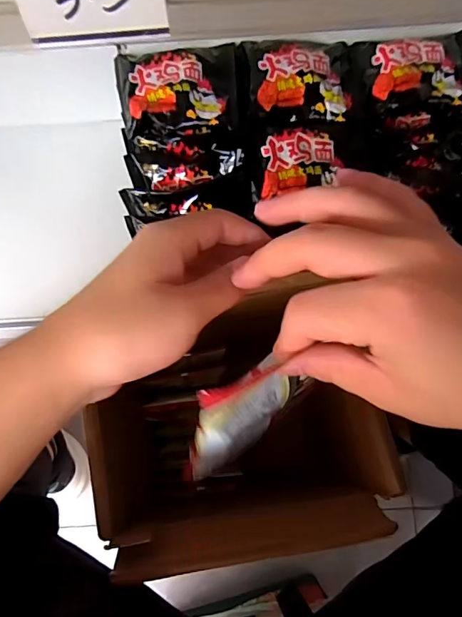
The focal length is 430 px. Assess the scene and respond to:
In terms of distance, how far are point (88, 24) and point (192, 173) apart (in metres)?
0.395

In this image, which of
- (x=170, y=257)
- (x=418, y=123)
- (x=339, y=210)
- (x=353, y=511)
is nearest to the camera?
(x=339, y=210)

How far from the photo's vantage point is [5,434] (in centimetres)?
19.3

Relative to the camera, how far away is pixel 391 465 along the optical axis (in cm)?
39.1

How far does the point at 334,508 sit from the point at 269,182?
39.7 cm

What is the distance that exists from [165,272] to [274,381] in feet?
0.273

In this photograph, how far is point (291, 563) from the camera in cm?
67.9

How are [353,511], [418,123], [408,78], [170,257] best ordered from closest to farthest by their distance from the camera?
[170,257] < [353,511] < [408,78] < [418,123]

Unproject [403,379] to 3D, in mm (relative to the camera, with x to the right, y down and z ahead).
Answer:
(72, 31, 176)

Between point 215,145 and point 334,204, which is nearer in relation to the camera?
point 334,204

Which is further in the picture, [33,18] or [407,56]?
[407,56]

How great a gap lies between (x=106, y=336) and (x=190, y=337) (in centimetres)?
4.2

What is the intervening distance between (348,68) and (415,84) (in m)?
0.107

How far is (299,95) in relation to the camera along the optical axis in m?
0.592

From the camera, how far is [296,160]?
56.7cm

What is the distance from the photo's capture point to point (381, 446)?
0.400m

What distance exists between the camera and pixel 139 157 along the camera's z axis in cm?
61.5

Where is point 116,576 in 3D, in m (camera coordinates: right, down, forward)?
(-0.101, 0.237, 0.349)

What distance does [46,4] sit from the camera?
8.61 inches

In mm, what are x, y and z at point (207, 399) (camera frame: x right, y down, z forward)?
(-11, 43, 191)

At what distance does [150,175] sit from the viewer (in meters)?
0.621

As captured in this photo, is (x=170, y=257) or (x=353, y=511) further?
(x=353, y=511)

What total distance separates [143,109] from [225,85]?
0.374ft
